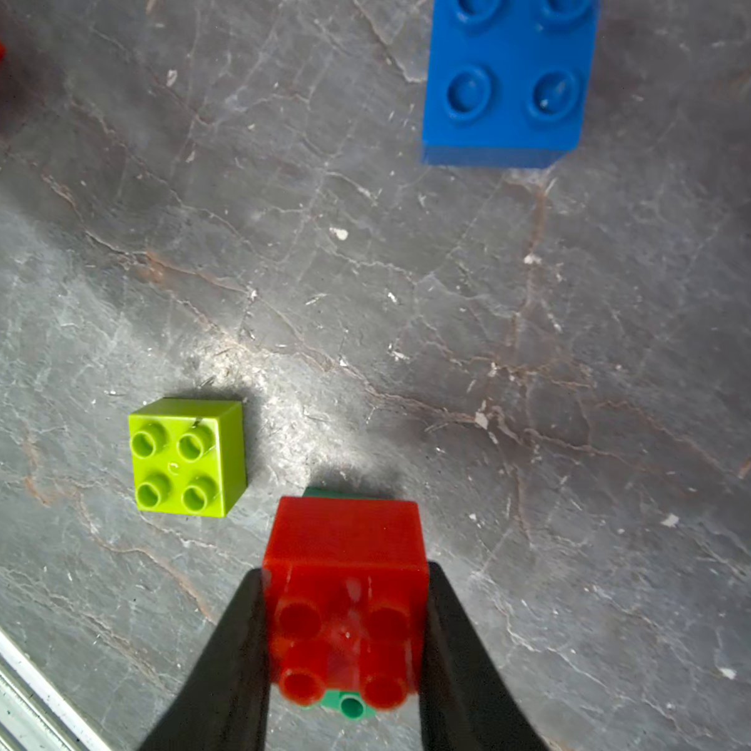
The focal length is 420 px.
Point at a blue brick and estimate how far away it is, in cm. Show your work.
Pixel: (513, 51)
Opposite edges: (428, 77), (587, 86)
Size in pixels = sqrt((587 - 428)**2 + (86 - 77)**2) = 159 px
Actual size ~ 3.1 cm
Distance from the camera = focal length * actual size / size in pixels = 420 * 3.1 / 159 = 8.2 cm
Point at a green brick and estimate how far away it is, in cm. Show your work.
Pixel: (188, 434)
Opposite edges: (132, 461), (244, 455)
Size in pixels = sqrt((244 - 132)**2 + (461 - 455)**2) = 112 px
Actual size ~ 3.6 cm
Distance from the camera = focal length * actual size / size in pixels = 420 * 3.6 / 112 = 13.5 cm
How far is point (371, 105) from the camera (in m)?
0.125
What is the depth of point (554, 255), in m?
0.124
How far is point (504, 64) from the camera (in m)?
0.083
